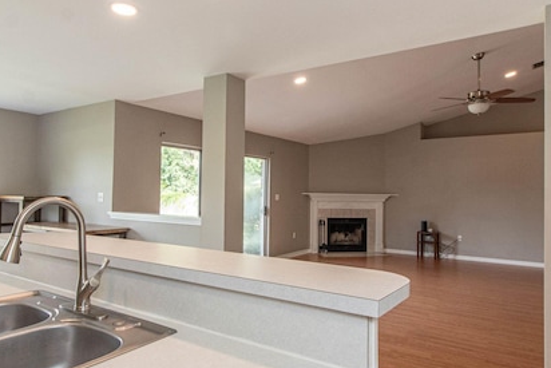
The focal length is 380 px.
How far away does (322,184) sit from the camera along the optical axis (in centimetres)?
837

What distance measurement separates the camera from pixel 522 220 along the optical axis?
7010 mm

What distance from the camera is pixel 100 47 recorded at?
9.29 feet

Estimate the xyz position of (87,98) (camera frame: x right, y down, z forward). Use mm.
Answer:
(-2165, -981, 4313)

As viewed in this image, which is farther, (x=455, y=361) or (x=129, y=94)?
(x=129, y=94)

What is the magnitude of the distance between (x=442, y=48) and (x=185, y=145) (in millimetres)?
3385

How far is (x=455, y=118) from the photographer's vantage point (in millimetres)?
8053

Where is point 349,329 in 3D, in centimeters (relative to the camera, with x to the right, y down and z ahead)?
(19, 37, 95)

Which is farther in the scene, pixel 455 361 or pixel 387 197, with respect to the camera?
pixel 387 197

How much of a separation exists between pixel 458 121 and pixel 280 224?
169 inches

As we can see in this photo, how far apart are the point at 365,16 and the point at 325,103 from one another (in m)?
3.27

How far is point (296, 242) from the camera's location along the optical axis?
7.81m

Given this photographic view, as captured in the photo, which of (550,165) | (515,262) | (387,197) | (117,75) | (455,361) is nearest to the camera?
(550,165)

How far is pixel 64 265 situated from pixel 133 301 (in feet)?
1.48

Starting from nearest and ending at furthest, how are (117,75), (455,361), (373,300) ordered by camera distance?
(373,300) < (455,361) < (117,75)

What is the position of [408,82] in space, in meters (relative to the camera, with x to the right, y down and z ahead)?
(1.78, -1.36, 5.17)

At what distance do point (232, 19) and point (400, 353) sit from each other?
2820 mm

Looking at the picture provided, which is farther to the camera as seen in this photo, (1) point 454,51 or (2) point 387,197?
(2) point 387,197

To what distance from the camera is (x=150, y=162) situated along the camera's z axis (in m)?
4.81

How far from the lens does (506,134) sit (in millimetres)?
7314

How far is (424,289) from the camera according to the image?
202 inches

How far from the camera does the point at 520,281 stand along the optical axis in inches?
223

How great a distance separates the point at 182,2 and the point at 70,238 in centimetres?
142
